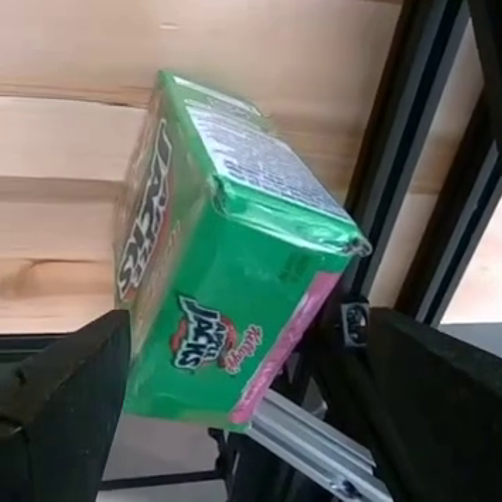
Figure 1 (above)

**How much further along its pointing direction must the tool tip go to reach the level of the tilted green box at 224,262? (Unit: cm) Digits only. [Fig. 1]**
0.7

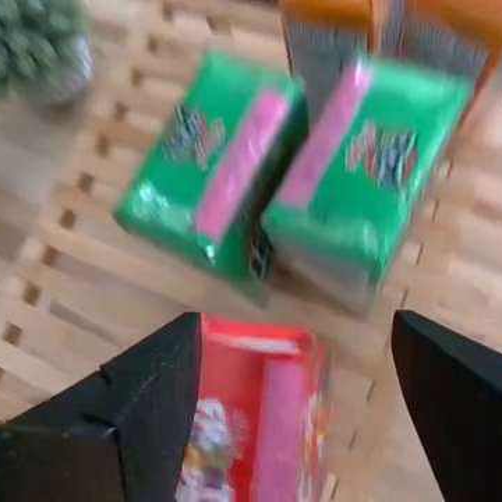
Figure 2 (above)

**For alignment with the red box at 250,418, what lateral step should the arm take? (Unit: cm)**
left: 1.3

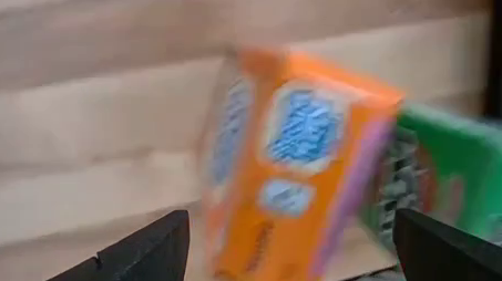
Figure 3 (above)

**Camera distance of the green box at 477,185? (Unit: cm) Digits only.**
13.4

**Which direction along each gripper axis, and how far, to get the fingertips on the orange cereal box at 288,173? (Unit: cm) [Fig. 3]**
left: 0.3; up: 1.6; forward: 0.1

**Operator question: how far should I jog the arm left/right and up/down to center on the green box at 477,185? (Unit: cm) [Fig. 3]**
right: 7.0; up: 0.0

